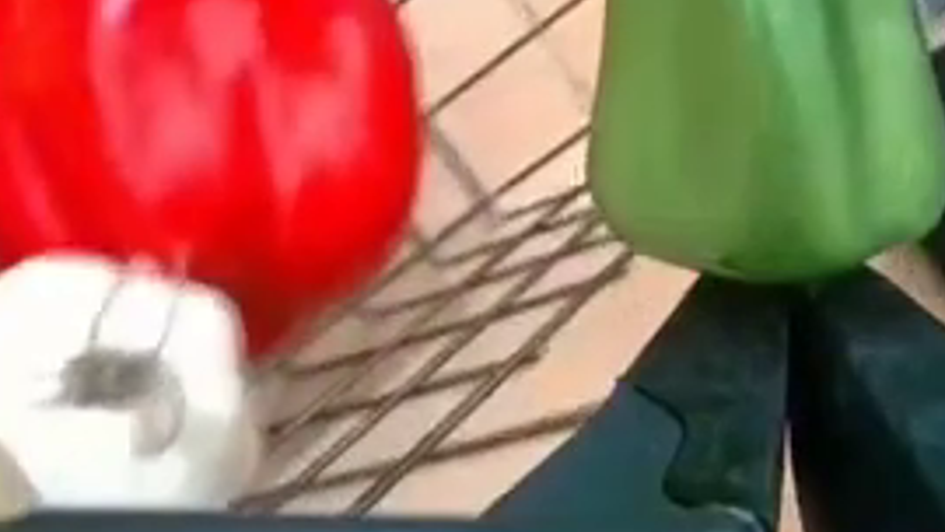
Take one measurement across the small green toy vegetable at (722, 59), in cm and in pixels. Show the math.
Physical size ≈ 2.8 cm
Endpoints: (603, 59), (929, 59)
Size in the image = 929 - 603 = 326 px
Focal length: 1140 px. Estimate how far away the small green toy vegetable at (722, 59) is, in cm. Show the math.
Depth = focal length * physical size / size in the image = 1140 * 2.8 / 326 = 9.8 cm
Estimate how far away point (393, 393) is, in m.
0.26
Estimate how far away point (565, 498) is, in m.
0.06
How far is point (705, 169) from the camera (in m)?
0.09
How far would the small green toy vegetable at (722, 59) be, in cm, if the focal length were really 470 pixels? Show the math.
Depth = focal length * physical size / size in the image = 470 * 2.8 / 326 = 4.0 cm
